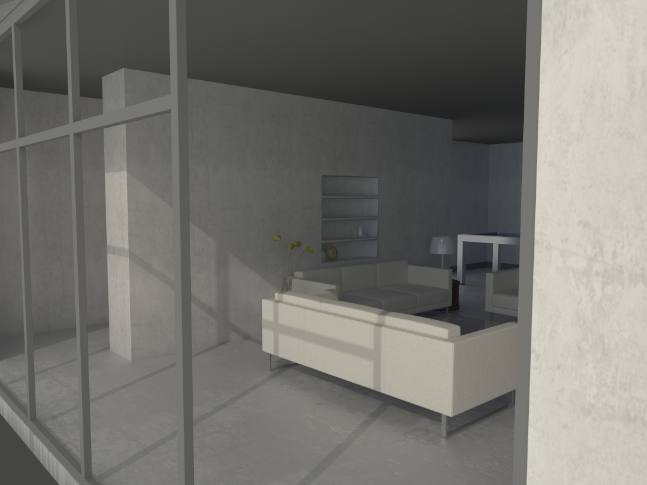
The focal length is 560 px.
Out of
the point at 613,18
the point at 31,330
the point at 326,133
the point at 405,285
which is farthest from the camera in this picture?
the point at 405,285

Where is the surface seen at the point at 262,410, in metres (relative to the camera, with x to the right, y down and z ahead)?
(-0.41, 1.13, 3.76)

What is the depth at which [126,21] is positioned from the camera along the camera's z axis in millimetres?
3445

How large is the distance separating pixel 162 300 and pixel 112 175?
119cm

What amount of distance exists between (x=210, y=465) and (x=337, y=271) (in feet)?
11.0

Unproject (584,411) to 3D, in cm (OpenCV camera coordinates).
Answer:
(41, 27, 88)

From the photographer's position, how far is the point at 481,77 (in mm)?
5012

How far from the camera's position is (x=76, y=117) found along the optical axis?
260 cm

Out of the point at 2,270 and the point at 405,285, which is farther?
the point at 405,285

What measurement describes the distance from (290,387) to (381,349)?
94 centimetres

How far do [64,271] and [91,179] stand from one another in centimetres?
104

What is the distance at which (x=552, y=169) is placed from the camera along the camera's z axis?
0.90 metres

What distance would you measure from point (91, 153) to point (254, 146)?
6.32ft

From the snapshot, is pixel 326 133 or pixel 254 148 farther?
pixel 326 133

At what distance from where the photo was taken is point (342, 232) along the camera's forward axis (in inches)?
267

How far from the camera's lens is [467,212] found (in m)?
11.0

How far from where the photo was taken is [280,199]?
19.2ft

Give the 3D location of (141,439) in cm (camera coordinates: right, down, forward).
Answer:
(-107, 116, 330)

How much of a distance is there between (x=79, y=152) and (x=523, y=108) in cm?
556

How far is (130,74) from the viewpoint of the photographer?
472 centimetres

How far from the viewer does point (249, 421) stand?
11.7 feet

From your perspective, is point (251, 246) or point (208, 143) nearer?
point (208, 143)

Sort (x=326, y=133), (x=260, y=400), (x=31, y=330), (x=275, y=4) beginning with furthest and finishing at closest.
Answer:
1. (x=326, y=133)
2. (x=260, y=400)
3. (x=31, y=330)
4. (x=275, y=4)
